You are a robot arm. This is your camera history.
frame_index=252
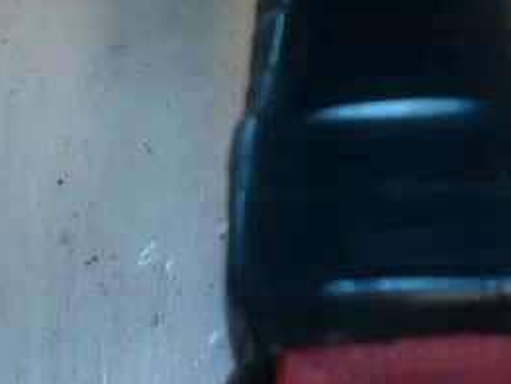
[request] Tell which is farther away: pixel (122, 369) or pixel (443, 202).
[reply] pixel (122, 369)
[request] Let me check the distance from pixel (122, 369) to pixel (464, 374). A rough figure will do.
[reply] 15 cm
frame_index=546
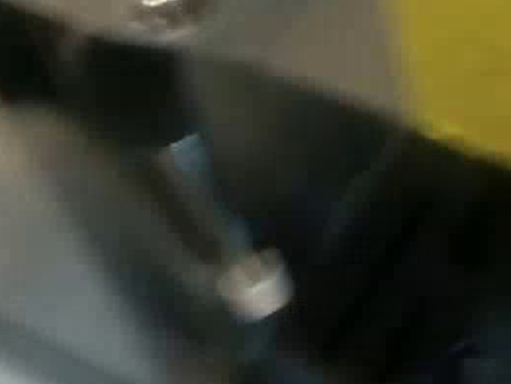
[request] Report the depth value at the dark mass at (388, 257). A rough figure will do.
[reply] 33 cm
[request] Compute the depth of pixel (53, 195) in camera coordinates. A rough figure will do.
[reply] 24 cm
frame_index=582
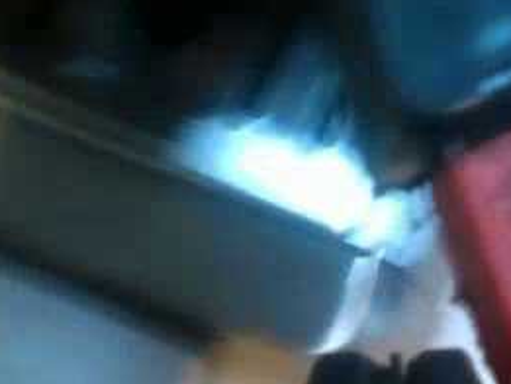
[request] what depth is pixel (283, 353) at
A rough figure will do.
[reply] 28 cm
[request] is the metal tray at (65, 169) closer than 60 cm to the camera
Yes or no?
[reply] yes
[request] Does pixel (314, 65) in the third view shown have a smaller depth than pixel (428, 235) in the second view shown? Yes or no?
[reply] yes
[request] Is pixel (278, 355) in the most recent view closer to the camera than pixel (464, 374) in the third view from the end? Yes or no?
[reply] no
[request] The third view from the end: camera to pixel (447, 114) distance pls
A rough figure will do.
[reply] 10 cm
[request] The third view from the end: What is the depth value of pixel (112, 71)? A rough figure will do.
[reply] 25 cm
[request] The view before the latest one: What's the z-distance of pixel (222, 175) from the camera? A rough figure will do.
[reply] 28 cm
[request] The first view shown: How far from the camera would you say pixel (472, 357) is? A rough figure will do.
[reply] 9 cm
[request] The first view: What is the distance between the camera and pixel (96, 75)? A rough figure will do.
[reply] 25 cm
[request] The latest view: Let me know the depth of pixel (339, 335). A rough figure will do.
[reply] 23 cm
